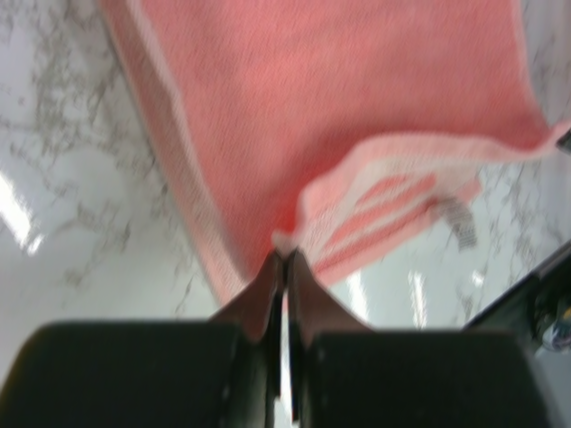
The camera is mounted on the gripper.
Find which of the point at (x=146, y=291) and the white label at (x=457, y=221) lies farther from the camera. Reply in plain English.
When the point at (x=146, y=291) and the white label at (x=457, y=221) are compared by camera distance, the farther is the white label at (x=457, y=221).
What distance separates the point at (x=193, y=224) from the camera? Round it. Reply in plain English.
Relative to the camera, the point at (x=193, y=224) sits at a depth of 18cm.
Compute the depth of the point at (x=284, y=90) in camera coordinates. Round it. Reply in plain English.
The distance between the lens and the point at (x=284, y=90) is 19cm.
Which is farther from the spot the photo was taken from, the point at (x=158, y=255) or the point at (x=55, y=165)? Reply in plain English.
Between the point at (x=158, y=255) and the point at (x=55, y=165), the one lying at greater depth is the point at (x=158, y=255).
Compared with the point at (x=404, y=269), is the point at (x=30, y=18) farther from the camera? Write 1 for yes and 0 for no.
0
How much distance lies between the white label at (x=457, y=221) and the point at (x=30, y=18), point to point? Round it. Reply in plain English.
The segment joining the white label at (x=457, y=221) and the point at (x=30, y=18) has a length of 27cm.
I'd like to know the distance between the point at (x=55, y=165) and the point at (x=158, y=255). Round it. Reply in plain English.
Measured point to point, the point at (x=55, y=165) and the point at (x=158, y=255) are 6cm apart.
